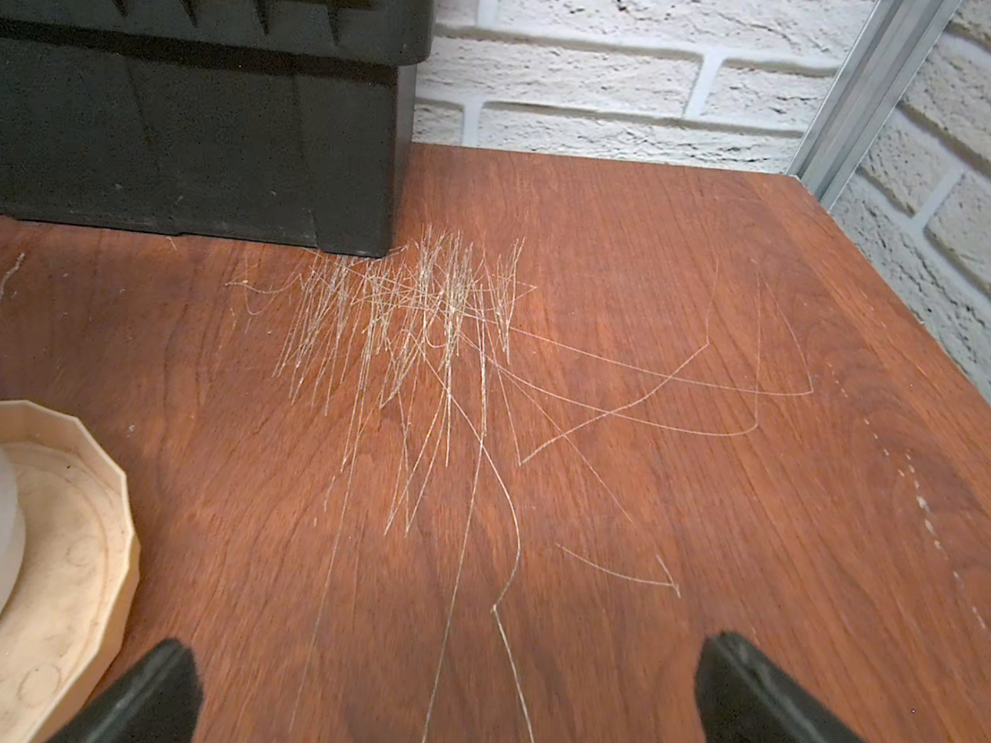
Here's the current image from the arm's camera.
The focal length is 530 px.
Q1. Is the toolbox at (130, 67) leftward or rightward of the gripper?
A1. left

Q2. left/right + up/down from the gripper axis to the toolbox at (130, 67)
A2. left by 13.4 centimeters, then up by 9.4 centimeters

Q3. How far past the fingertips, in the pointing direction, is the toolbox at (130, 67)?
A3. ~18.3 centimeters

